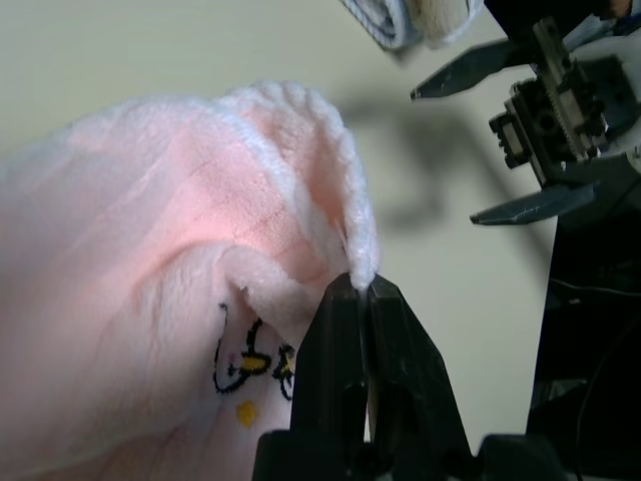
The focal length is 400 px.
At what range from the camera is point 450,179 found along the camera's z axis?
321 millimetres

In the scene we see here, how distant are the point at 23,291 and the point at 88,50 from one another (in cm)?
12.3

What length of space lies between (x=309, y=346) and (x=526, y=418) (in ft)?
0.855

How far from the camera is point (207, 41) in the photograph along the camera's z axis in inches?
8.60

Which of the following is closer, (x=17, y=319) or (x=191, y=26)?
(x=17, y=319)

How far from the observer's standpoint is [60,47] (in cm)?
16.8

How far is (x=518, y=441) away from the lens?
6.1 cm

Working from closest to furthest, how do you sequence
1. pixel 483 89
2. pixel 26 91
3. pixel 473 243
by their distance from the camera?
pixel 26 91, pixel 473 243, pixel 483 89

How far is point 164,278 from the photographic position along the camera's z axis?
0.412 ft

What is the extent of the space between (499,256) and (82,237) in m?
0.305

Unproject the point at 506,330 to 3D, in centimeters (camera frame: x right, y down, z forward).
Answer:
(14.2, 6.3, 29.8)

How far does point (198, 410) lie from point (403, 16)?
1.015ft

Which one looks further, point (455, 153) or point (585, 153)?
point (455, 153)

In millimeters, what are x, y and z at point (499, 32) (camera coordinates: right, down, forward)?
(242, -288, 524)

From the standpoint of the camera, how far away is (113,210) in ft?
0.399

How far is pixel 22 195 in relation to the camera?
0.372ft

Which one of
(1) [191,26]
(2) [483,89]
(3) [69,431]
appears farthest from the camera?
(2) [483,89]

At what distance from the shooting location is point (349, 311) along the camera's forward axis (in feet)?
0.310

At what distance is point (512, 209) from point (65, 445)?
0.208 metres

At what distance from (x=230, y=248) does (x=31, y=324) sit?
6.1 cm

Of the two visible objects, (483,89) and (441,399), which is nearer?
(441,399)

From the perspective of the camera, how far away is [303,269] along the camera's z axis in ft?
0.456

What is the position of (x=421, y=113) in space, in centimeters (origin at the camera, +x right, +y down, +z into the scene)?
(8.5, -11.1, 33.0)
